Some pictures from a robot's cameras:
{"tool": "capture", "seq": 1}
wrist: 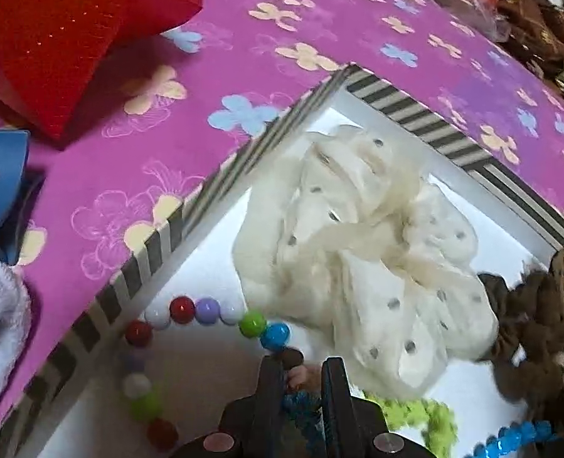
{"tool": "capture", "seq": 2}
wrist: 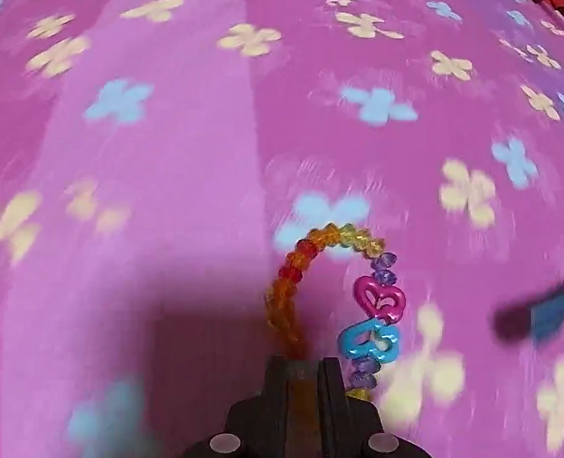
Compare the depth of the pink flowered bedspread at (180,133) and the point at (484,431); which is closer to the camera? The point at (484,431)
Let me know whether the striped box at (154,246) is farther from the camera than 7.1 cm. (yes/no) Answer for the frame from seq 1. Yes
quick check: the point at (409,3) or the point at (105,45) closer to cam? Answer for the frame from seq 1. The point at (105,45)
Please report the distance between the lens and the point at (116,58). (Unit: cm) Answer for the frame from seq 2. 21.3 cm
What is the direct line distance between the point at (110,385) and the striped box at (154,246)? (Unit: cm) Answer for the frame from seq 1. 5.1 cm
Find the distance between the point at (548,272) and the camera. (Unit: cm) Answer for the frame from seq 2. 17.3 cm
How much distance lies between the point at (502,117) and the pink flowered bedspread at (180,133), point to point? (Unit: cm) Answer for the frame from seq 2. 21.3 cm
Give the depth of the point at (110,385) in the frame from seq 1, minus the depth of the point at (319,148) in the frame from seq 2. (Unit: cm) -7.6 cm
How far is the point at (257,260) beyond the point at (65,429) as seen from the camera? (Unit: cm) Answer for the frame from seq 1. 4.6 cm
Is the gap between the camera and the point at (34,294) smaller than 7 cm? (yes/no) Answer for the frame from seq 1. No
